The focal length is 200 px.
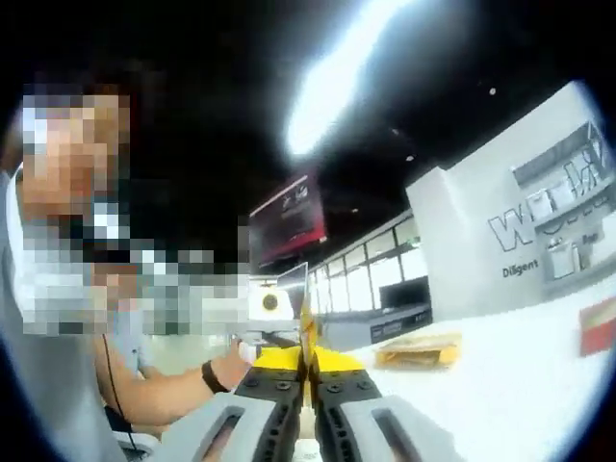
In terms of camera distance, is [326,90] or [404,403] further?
[326,90]

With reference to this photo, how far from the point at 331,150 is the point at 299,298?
204.7 cm

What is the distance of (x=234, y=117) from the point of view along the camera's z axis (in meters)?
1.617

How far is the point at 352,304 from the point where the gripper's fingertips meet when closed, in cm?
493.9

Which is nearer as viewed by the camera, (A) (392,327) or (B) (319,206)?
(B) (319,206)

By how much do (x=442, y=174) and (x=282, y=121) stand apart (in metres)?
2.314

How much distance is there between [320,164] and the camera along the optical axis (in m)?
2.413

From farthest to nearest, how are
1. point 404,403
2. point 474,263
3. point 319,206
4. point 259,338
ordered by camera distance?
point 474,263
point 319,206
point 259,338
point 404,403

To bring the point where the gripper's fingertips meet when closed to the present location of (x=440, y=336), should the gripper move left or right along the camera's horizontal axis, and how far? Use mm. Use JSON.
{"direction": "right", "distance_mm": 372}

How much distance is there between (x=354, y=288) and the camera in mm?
4808

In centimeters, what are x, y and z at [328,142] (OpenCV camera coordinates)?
(22.5, -126.6, 213.4)

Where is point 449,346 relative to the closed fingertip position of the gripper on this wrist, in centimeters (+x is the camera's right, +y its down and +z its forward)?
(31.6, 17.2, 22.3)

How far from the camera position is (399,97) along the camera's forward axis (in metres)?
1.585

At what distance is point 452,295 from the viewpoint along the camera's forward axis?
2.165 m

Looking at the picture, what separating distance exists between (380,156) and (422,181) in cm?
84.0

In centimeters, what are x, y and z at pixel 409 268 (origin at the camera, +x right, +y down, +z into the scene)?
(193.2, 34.3, 356.7)

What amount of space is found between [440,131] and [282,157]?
85.02 inches

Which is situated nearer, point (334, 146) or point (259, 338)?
point (259, 338)

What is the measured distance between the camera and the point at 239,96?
4.640ft

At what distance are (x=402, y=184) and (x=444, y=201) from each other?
2.638 feet

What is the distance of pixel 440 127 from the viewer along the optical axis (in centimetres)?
188.6

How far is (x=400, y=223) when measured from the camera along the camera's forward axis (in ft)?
12.465

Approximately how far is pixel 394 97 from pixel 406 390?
2.450 metres

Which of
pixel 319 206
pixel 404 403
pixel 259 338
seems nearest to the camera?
pixel 404 403

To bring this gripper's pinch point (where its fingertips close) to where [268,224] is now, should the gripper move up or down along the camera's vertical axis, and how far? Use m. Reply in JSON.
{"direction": "up", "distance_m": 0.176}

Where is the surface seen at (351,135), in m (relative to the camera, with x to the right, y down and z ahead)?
(0.496, -1.355, 2.065)

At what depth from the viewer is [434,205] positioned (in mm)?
2486
